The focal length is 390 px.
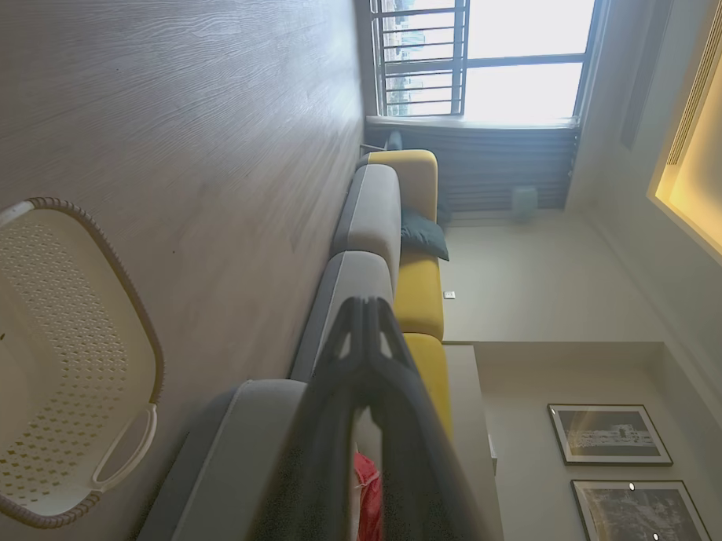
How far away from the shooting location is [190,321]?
859 mm

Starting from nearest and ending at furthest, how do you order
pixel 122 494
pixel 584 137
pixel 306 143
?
1. pixel 122 494
2. pixel 306 143
3. pixel 584 137

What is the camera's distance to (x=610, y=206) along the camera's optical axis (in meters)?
3.904

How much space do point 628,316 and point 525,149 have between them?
1.957m

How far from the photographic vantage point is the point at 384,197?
2.523 metres

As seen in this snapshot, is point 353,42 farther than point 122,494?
Yes

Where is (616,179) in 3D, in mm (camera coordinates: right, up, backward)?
(2653, 951, -3830)

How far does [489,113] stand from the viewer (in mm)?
4087

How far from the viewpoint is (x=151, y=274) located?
73.7cm

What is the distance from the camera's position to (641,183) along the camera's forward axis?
3.426m

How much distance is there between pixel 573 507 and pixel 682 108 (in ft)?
10.065

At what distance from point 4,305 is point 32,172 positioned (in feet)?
0.592

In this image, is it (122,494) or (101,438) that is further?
(122,494)

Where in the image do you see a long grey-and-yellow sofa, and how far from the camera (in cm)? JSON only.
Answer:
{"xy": [379, 217], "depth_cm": 229.7}

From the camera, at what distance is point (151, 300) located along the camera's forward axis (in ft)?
2.410

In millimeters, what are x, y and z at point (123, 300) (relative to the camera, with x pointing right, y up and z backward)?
(-295, -37, -484)

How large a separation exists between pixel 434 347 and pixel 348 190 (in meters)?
1.243

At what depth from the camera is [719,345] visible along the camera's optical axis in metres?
2.523
